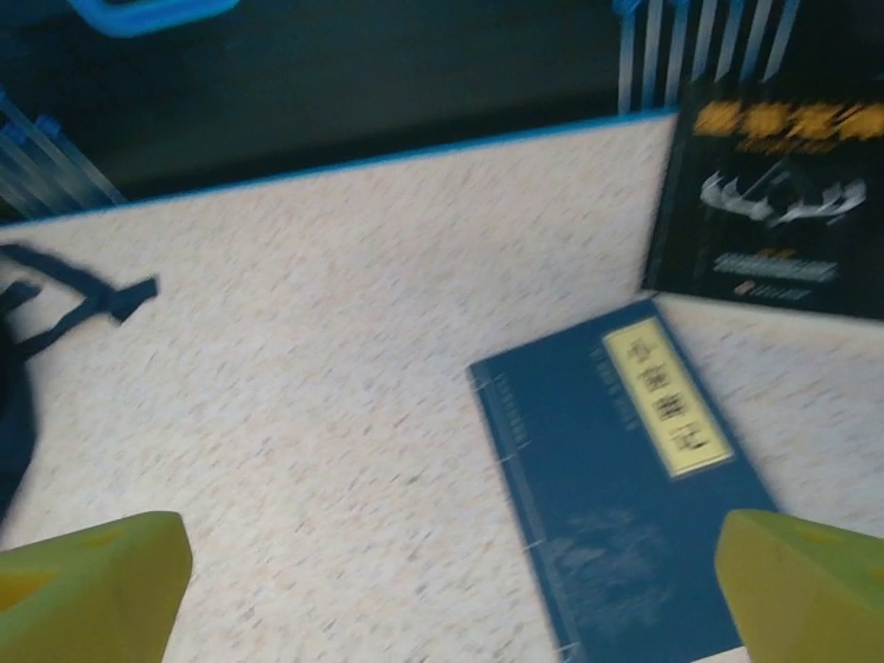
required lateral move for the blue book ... right
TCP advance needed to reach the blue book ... 15.5 cm
